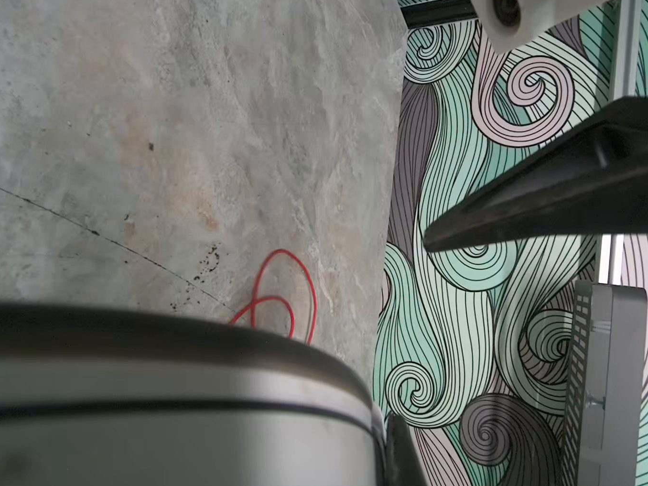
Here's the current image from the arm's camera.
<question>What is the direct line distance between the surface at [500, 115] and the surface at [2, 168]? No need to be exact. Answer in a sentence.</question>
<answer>The actual distance between the surface at [500, 115] and the surface at [2, 168] is close to 0.67 meters.</answer>
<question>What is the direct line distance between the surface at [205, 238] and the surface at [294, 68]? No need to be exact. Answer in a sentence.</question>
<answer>The actual distance between the surface at [205, 238] and the surface at [294, 68] is close to 0.20 meters.</answer>
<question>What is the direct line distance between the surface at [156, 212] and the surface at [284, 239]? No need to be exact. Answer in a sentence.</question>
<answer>The actual distance between the surface at [156, 212] and the surface at [284, 239] is close to 0.14 meters.</answer>
